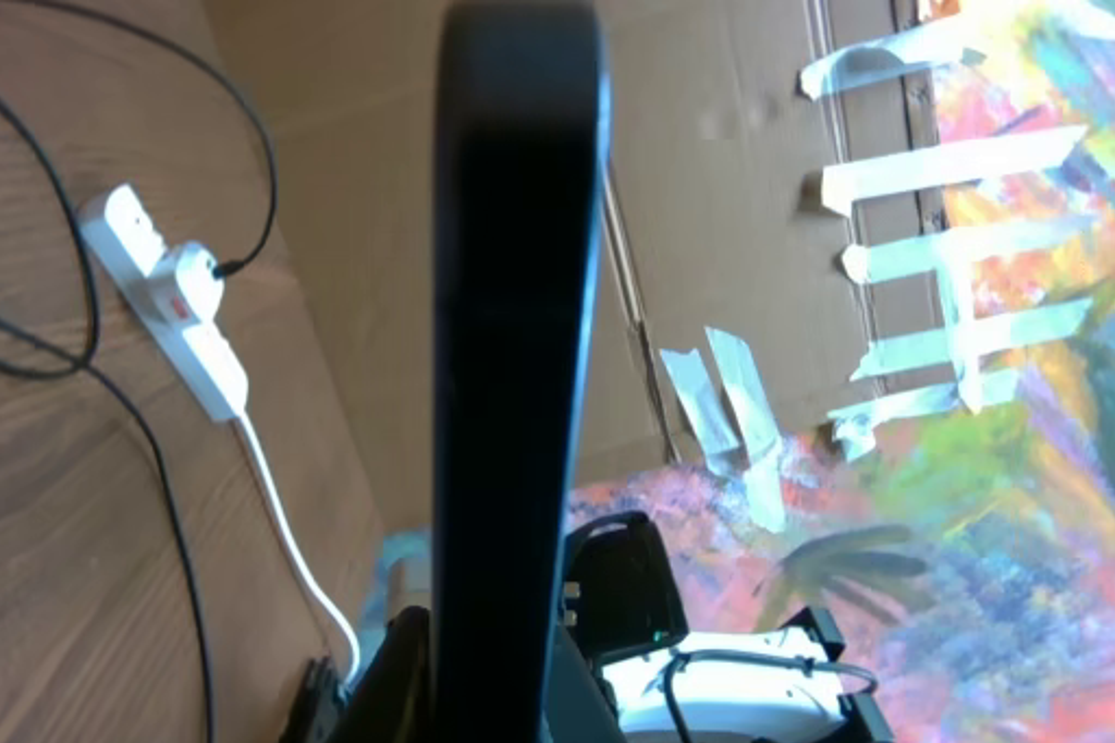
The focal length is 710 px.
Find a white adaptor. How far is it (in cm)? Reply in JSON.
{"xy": [170, 284], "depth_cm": 50.6}
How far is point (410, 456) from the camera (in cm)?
104.8
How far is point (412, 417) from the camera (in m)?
1.033
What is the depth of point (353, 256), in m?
0.975
